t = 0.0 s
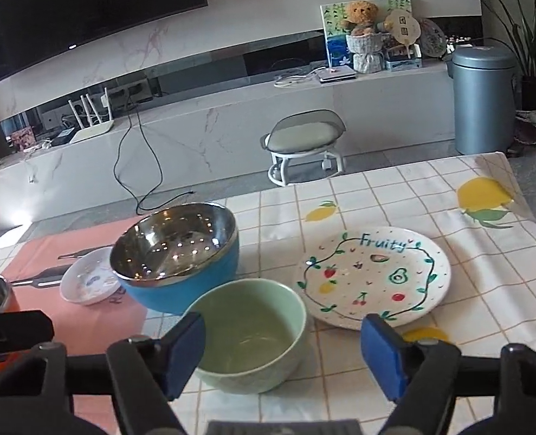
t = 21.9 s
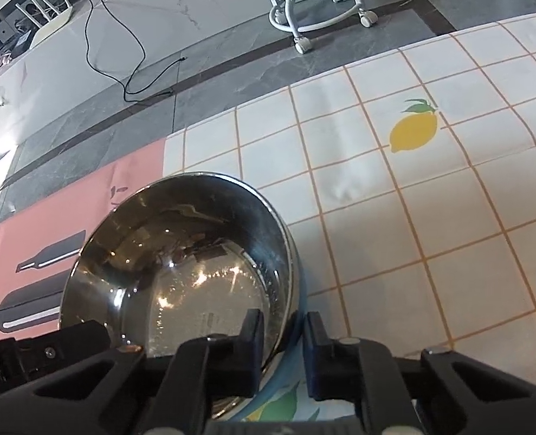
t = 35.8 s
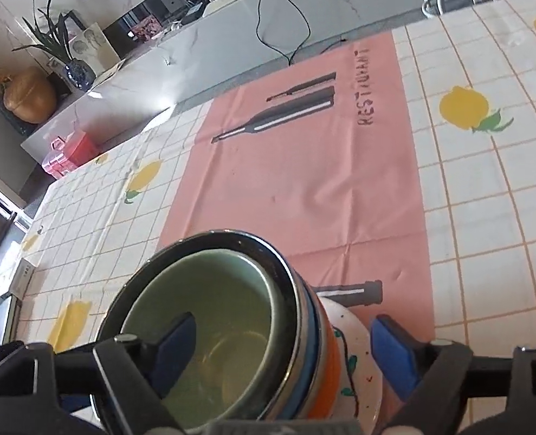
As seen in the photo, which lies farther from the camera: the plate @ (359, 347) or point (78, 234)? point (78, 234)
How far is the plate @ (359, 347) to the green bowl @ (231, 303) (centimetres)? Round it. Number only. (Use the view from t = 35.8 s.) 9
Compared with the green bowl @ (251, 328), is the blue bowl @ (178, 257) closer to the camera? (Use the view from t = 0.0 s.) No.
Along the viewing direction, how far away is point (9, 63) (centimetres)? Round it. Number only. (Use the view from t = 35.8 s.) 201
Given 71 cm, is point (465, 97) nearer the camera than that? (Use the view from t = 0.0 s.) No.
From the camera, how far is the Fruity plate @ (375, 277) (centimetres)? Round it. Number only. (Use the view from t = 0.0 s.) 37
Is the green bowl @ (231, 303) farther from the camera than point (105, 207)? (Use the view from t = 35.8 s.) No.
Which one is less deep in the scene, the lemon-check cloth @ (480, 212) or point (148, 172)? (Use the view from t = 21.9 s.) lemon-check cloth @ (480, 212)
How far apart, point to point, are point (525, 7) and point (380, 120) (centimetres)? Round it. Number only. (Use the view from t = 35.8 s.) 27
